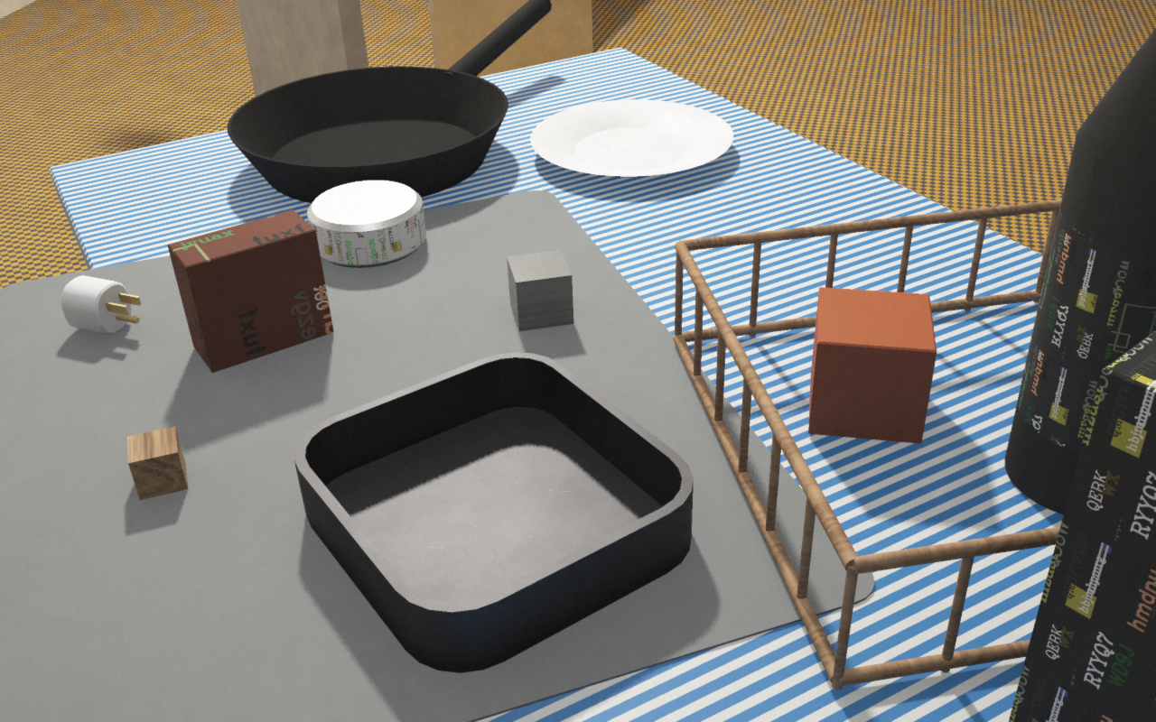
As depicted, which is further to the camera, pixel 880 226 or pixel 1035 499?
pixel 880 226

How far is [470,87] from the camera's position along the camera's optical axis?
40.84 inches

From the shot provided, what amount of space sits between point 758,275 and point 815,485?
24.2 centimetres

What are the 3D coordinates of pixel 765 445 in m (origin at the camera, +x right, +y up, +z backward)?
(0.105, -0.047, -0.630)

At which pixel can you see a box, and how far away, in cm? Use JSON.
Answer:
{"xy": [252, 289], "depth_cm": 69.7}

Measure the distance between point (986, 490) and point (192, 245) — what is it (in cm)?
48.3

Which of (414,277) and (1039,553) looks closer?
(1039,553)

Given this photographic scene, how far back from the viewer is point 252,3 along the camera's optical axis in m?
2.293

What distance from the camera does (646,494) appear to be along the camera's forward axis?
0.591m

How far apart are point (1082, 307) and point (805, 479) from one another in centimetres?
15.7

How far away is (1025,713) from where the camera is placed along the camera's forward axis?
0.421 meters

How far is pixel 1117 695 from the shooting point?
0.384 metres

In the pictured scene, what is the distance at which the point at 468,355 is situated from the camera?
716mm

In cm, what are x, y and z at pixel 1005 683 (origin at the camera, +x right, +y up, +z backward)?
(18.4, -13.9, -48.4)

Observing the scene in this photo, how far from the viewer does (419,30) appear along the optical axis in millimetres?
3524

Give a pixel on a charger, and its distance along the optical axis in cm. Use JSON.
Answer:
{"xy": [97, 305], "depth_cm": 73.2}

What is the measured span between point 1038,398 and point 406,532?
12.73 inches

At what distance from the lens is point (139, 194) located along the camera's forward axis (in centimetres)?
94.8

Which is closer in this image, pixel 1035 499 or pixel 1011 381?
pixel 1035 499
